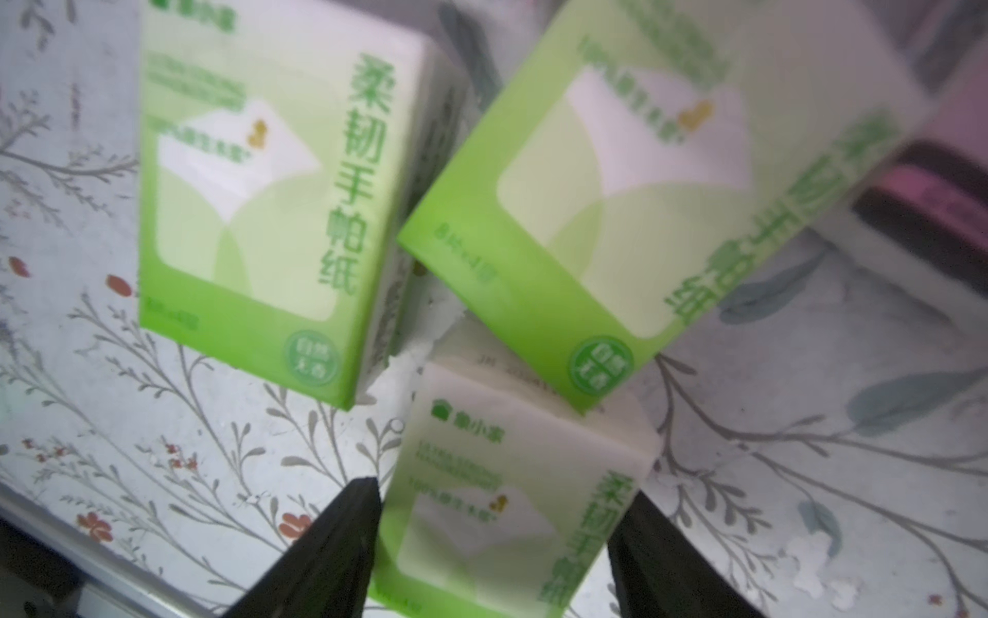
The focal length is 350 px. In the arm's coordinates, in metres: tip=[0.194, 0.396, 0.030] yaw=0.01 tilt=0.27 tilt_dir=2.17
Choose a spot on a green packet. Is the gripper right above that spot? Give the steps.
Green packet: at (508, 503)
Spot straight below the gripper: (491, 501)
Gap right in the picture ~ 0.006 m
Gap up in the picture ~ 0.013 m
Picture right, in the arm's axes = (cos(yaw), sin(yaw)) = (cos(0.01), sin(0.01)) = (1.000, 0.010)
Picture up, in the arm's axes = (-sin(yaw), cos(yaw)) = (-0.010, 1.000)
Move = gap right * picture right + gap up * picture up = 0.006 * (1.000, 0.010) + 0.013 * (-0.010, 1.000) = (0.006, 0.013) m
New position = tip + move = (0.194, 0.396) + (0.006, 0.013) = (0.200, 0.409) m
Distance to move = sqrt(0.006**2 + 0.013**2) = 0.014 m
Lined up (within 0.02 m)? 0.014 < 0.02, so yes
